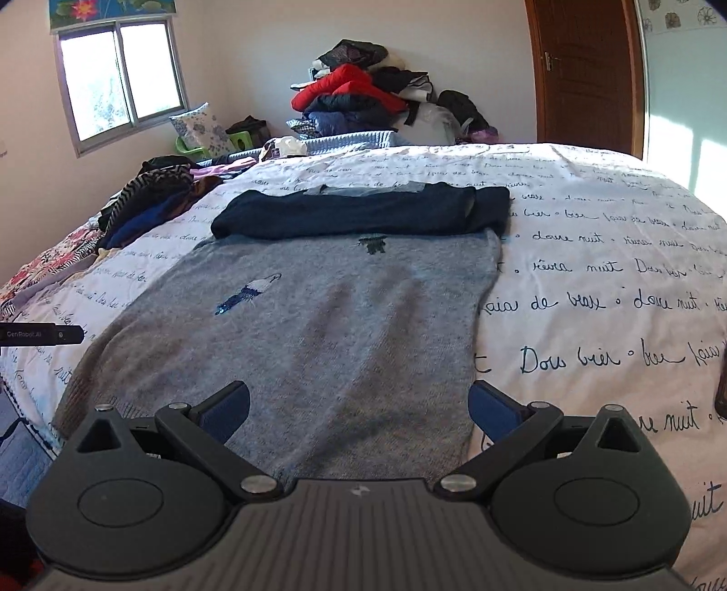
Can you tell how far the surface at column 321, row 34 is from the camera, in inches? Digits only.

82.4

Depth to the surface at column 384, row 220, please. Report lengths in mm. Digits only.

416

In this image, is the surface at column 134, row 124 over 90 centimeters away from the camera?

Yes

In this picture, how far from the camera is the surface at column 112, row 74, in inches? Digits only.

60.1

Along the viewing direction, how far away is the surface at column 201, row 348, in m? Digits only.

0.280

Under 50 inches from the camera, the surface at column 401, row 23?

No

